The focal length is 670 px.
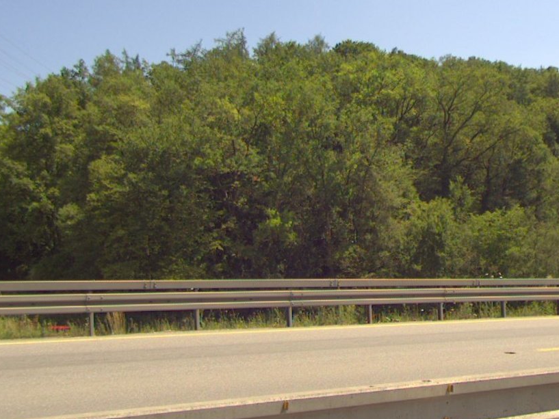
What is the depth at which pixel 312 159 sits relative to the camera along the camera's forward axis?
2739 inches

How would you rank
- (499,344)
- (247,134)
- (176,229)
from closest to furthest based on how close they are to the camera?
1. (499,344)
2. (176,229)
3. (247,134)

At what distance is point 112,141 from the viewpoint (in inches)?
2799

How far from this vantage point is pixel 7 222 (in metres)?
80.3

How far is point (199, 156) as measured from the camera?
60.8 metres

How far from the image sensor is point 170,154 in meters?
67.1

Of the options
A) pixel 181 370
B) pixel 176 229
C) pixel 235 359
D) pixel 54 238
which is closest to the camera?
pixel 181 370

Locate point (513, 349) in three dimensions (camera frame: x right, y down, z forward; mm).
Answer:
(3534, 2036, 9927)

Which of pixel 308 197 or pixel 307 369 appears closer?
pixel 307 369

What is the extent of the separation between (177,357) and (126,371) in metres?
1.12

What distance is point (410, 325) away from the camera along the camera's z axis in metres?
12.8

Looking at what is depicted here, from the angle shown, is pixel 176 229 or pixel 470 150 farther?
pixel 470 150

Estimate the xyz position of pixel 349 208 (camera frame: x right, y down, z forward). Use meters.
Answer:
(7.56, -0.13, 72.29)

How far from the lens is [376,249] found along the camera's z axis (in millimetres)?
59036

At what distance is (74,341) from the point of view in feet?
33.2

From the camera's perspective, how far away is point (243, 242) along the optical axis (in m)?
63.0

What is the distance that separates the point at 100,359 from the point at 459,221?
5620 centimetres

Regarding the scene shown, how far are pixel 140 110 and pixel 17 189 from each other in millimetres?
19063

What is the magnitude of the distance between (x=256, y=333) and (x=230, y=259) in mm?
55659

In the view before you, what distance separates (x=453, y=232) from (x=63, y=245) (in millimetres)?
37292

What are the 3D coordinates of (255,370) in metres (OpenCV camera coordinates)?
(-0.28, 1.85, 7.98)

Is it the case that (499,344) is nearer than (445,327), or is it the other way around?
(499,344)

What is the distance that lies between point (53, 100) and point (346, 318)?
73.3 metres
